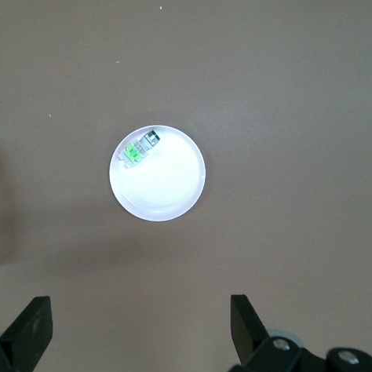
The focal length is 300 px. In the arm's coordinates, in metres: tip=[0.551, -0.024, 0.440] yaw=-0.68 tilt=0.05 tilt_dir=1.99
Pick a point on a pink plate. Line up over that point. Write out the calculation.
Pink plate: at (171, 192)
Going straight down, the gripper lands at: (162, 198)
Offset right in the picture ≈ 0.017 m
Offset up in the picture ≈ 0.011 m
Picture right, in the arm's axes = (cos(yaw), sin(yaw)) = (cos(-0.68), sin(-0.68)) = (0.778, -0.629)
Picture up, in the arm's axes = (-sin(yaw), cos(yaw)) = (0.629, 0.778)
Move = offset right × picture right + offset up × picture up = 0.017 × (0.778, -0.629) + 0.011 × (0.629, 0.778) = (0.020, -0.002) m
Target = tip + move = (0.551, -0.024) + (0.020, -0.002) = (0.571, -0.026) m
Distance to move = √(0.020² + (-0.002)²) = 0.02010 m
Already lined up (within 0.02 m)? 0.02010 ≥ 0.02, so no
